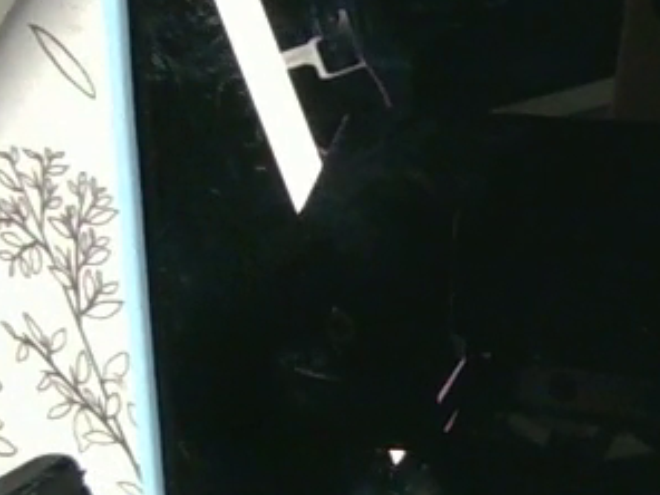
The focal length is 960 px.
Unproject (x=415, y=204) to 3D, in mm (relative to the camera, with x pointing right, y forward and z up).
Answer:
(9, 104, 5)

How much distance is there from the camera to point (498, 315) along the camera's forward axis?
10.5 centimetres

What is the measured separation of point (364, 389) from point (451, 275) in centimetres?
1.8

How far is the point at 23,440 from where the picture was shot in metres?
0.142

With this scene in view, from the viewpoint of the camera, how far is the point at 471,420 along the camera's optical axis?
0.110 m

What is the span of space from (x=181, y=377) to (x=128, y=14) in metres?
0.043

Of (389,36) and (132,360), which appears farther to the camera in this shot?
(132,360)

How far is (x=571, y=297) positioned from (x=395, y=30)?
1.34 inches

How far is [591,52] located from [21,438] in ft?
0.308

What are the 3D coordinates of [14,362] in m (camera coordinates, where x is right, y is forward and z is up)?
(-0.040, 0.138, -0.014)

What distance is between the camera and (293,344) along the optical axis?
11.5cm

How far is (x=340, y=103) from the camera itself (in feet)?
0.338

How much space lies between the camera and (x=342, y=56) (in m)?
0.101

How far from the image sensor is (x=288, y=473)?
121 millimetres

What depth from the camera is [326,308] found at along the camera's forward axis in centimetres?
11.2

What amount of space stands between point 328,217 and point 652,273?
0.036 m

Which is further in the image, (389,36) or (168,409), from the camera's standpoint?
(168,409)

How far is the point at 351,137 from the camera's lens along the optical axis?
104 mm

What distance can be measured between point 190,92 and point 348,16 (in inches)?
0.78

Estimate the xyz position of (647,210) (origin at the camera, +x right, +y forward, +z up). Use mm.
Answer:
(33, 95, 4)

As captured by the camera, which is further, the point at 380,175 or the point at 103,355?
the point at 103,355
